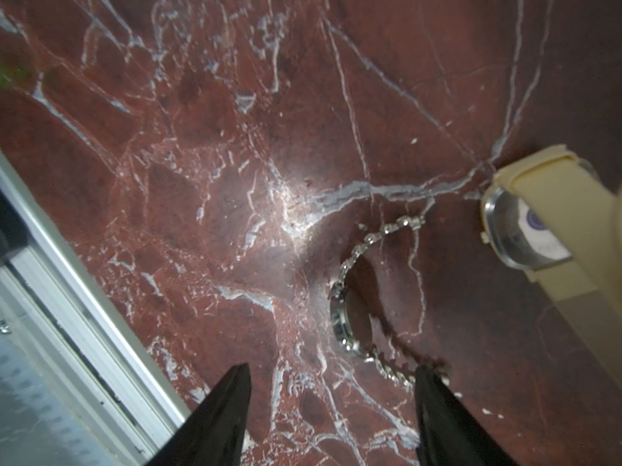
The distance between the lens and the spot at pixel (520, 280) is 9.8cm.
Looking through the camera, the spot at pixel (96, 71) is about 11.6cm away.
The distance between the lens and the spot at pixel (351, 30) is 8.7cm.
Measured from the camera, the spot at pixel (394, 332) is 12.0cm away.
